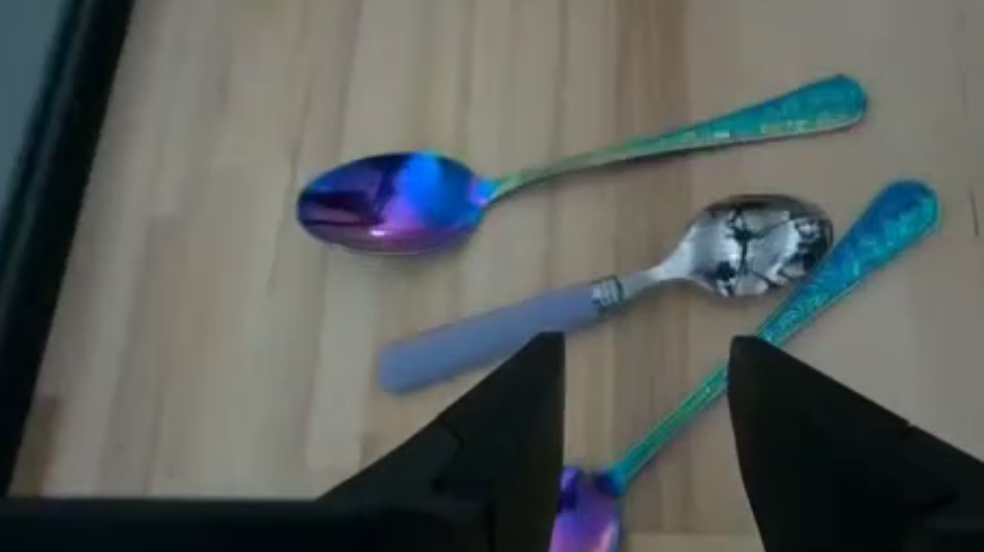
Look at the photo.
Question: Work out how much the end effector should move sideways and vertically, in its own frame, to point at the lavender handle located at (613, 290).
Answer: Left: 4 mm, then down: 37 mm.

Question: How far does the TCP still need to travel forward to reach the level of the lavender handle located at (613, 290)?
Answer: 120 mm.

